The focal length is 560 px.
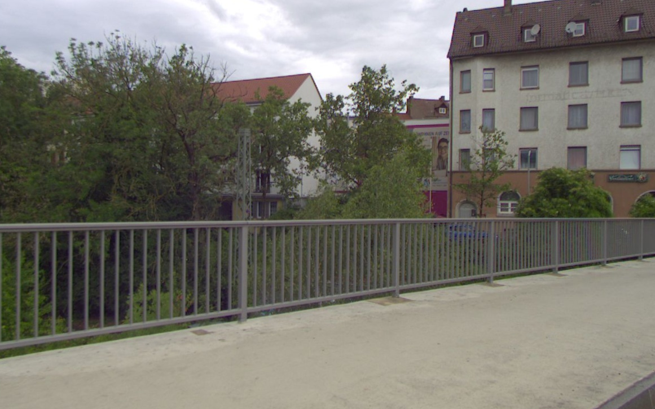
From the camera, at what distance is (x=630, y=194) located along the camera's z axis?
4380cm

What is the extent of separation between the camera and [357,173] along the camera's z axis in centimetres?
3509

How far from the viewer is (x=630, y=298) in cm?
847

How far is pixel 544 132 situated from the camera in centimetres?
4567

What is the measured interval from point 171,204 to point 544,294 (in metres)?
33.3

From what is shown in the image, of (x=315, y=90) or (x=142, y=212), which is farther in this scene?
(x=315, y=90)

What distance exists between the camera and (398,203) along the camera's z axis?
1681 cm

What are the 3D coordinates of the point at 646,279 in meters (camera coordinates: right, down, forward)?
(5.49, 1.26, 10.47)

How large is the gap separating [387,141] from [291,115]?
756 centimetres

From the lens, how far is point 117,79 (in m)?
33.5

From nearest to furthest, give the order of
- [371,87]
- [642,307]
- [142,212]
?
1. [642,307]
2. [142,212]
3. [371,87]

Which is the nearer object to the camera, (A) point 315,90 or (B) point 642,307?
(B) point 642,307

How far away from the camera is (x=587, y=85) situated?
44579mm

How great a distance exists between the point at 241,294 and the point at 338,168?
18.3m

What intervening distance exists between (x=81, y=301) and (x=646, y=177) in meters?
40.2

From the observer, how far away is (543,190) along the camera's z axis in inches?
1250

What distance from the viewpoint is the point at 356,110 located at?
127 ft

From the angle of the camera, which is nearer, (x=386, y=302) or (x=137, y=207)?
(x=386, y=302)

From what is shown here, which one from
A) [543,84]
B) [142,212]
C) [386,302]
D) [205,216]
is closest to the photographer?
[386,302]

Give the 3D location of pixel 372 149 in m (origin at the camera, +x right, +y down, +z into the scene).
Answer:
(3.27, -3.97, 42.27)

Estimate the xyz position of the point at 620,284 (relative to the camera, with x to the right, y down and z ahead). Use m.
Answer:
(4.69, 1.25, 9.70)

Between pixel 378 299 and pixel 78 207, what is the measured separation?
26070 mm

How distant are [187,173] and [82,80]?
8257 millimetres
